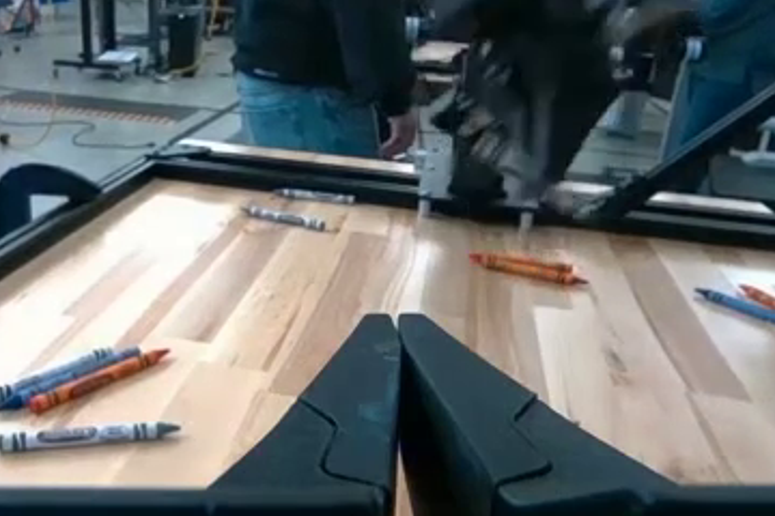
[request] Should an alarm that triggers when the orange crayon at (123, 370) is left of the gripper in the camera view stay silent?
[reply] no
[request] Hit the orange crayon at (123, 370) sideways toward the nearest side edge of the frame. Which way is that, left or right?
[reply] left
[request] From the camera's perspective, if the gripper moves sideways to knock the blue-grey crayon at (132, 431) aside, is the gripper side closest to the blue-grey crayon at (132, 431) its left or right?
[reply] left
